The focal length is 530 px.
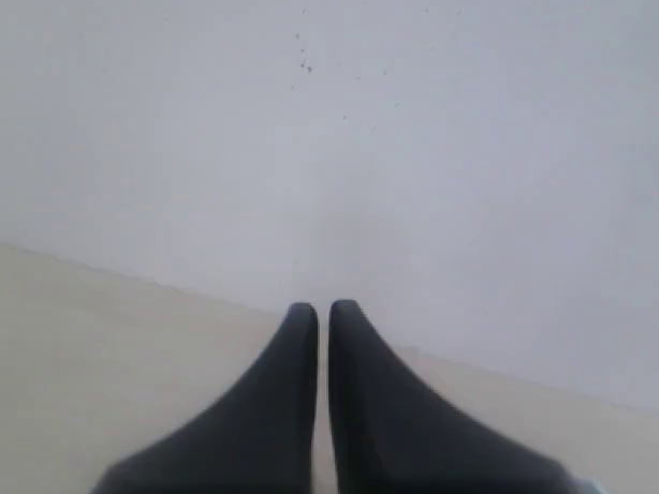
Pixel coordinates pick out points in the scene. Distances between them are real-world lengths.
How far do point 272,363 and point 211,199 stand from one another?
0.577 meters

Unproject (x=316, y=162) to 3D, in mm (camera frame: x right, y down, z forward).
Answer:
(-17, -104, 645)

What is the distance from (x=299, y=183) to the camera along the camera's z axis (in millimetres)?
653

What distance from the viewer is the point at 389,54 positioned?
0.599m

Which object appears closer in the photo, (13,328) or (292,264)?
(13,328)

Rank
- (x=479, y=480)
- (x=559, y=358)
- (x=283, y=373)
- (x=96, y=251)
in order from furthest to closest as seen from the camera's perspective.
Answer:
(x=559, y=358) → (x=96, y=251) → (x=283, y=373) → (x=479, y=480)

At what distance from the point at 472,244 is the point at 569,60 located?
25.3 cm

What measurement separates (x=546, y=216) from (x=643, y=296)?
21.2 cm

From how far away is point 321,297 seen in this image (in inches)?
28.31

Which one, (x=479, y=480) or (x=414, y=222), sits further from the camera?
(x=414, y=222)

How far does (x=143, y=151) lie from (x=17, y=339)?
23.9cm

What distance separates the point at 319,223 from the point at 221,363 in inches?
8.45

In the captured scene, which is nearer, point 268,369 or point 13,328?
point 268,369

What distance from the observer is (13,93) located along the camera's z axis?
0.562 meters

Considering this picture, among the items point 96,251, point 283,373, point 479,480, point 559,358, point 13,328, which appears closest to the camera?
point 479,480

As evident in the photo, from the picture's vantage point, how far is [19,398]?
0.423 metres

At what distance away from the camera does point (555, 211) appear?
708mm

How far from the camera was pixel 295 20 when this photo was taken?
1.881 feet

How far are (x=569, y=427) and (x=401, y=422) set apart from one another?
0.749m

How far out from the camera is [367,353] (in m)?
0.091

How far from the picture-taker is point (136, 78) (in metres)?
0.576

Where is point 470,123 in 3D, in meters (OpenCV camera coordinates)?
(0.173, -0.151, 0.644)

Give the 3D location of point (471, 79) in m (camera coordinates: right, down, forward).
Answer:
(0.168, -0.198, 0.619)
